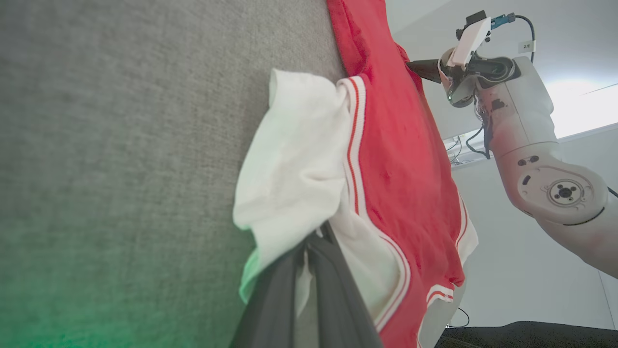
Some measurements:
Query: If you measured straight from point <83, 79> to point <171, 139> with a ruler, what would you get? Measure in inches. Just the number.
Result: 0.9
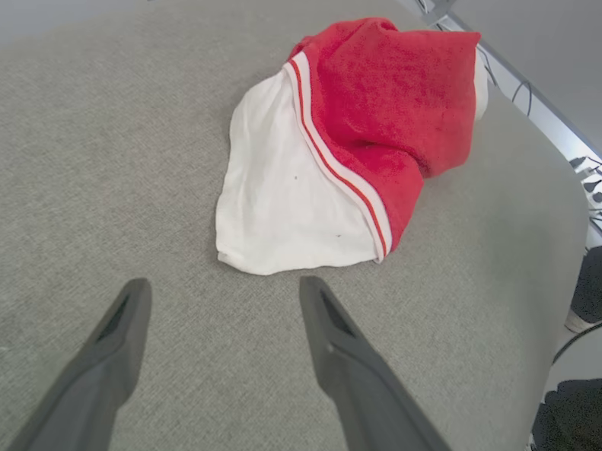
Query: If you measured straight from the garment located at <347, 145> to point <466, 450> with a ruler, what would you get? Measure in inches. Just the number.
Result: 8.8
